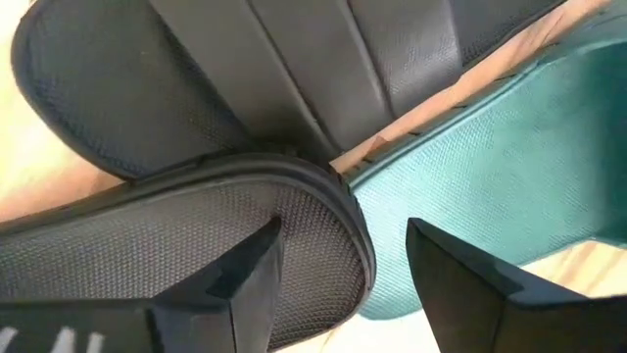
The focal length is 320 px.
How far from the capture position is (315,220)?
4.58 inches

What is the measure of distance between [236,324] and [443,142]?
13.2 cm

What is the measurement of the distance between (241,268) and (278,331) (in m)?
0.071

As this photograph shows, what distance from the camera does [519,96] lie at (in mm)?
156

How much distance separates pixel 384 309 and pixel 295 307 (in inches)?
3.09

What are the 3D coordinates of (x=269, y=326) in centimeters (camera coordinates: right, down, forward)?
(-1.3, 4.0, 8.6)

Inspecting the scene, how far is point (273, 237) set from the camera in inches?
3.50

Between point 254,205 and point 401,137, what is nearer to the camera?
point 254,205

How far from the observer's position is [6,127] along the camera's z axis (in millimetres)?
127

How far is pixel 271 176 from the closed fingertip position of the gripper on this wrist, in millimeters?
33

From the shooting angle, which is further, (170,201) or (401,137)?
(401,137)

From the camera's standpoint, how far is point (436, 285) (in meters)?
0.084

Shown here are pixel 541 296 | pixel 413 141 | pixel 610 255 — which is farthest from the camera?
pixel 610 255

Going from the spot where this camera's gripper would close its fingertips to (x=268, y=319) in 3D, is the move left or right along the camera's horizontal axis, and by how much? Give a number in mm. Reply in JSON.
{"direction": "left", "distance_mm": 23}

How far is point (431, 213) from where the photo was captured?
0.550 feet

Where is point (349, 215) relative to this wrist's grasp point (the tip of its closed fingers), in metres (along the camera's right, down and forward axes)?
(0.001, -0.005, 0.009)

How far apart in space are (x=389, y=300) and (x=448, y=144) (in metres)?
0.093

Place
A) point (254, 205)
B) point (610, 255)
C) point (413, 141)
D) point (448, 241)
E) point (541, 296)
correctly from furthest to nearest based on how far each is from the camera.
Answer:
point (610, 255)
point (413, 141)
point (254, 205)
point (448, 241)
point (541, 296)

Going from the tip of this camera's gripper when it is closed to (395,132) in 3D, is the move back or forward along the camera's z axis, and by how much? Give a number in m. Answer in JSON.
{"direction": "forward", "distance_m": 0.048}

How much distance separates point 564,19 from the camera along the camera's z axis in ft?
0.525

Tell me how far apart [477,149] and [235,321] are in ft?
0.482

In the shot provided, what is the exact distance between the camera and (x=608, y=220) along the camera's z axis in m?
0.184

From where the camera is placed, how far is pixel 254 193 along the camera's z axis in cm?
11.3

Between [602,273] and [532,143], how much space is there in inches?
4.56

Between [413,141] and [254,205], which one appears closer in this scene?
[254,205]

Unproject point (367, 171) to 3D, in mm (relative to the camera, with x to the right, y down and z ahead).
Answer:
(25, -3, 156)

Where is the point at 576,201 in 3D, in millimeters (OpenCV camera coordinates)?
(149, 14, 181)
